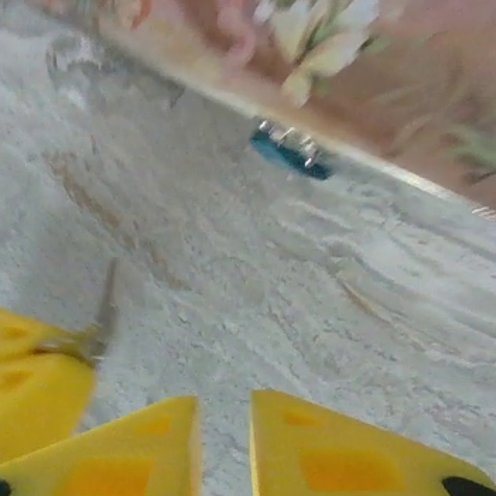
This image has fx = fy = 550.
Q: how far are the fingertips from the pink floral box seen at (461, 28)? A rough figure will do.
10 cm
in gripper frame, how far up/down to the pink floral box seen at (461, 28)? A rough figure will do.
6 cm up
